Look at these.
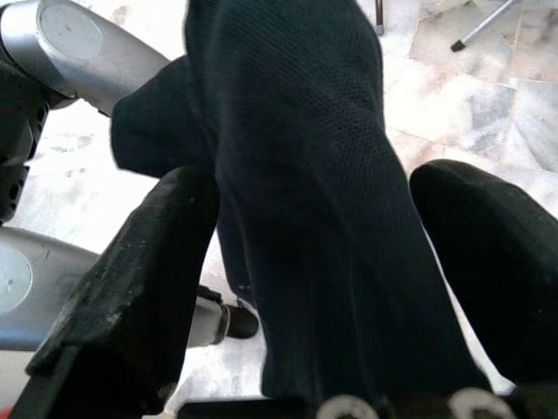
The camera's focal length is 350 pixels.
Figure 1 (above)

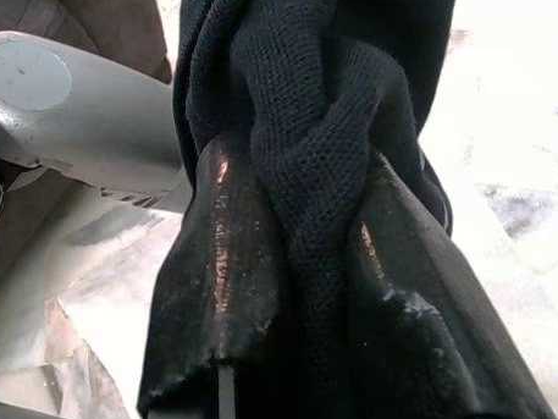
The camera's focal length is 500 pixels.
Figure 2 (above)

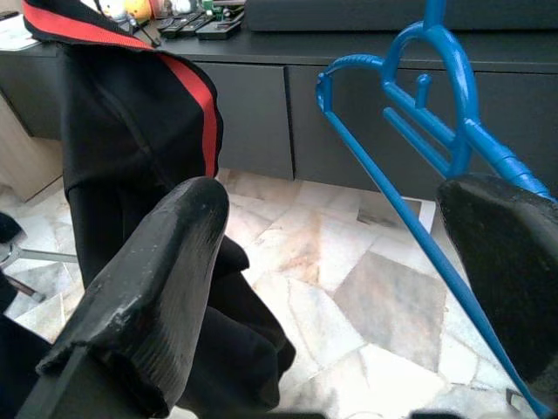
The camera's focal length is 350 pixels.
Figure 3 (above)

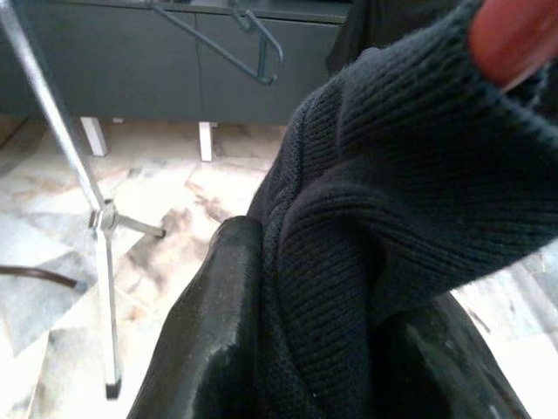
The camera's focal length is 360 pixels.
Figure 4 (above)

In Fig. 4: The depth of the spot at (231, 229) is 8 cm.
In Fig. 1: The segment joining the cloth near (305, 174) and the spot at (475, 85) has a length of 109 cm.
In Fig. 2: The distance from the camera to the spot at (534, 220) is 81 cm.
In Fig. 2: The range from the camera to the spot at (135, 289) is 94 cm.
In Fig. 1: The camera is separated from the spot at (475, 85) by 97 cm.
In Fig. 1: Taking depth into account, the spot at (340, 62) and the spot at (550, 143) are 107 cm apart.
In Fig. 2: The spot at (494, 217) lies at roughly 82 cm from the camera.
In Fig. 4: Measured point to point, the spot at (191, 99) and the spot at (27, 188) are 57 cm apart.
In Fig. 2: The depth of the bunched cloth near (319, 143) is 7 cm.
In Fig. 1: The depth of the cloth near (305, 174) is 8 cm.
